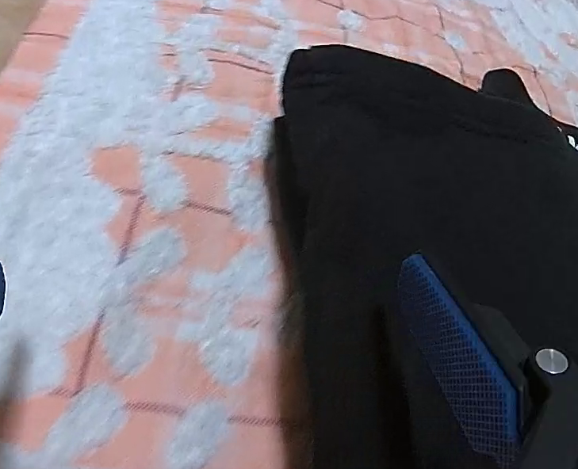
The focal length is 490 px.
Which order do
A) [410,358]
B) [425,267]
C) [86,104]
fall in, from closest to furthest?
[425,267] < [410,358] < [86,104]

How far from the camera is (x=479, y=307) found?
3.85 inches

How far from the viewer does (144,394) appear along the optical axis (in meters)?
0.145

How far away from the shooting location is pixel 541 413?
0.225ft

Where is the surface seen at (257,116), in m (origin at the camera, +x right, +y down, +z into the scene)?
(-0.013, -0.051, 0.208)

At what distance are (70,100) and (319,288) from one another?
0.408ft

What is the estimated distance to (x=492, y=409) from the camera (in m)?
0.078

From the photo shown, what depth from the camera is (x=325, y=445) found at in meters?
0.132

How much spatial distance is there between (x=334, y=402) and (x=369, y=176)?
76 mm

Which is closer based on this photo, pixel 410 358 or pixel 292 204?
pixel 410 358

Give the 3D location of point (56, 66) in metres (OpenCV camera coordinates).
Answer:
(-0.100, -0.071, 0.185)

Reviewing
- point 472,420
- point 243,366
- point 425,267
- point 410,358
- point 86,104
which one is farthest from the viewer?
point 86,104

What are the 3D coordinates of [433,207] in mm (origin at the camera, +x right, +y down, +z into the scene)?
(52, -8, 171)

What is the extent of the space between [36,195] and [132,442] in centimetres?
9.3

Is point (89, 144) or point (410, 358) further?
point (89, 144)

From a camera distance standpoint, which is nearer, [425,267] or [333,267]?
[425,267]

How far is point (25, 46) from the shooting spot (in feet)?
0.603

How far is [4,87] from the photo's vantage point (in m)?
0.172

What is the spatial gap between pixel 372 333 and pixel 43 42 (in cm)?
18.3

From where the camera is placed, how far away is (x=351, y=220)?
0.158m

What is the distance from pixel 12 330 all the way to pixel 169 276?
5.7 centimetres

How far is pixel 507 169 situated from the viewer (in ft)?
0.625

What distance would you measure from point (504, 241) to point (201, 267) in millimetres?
114
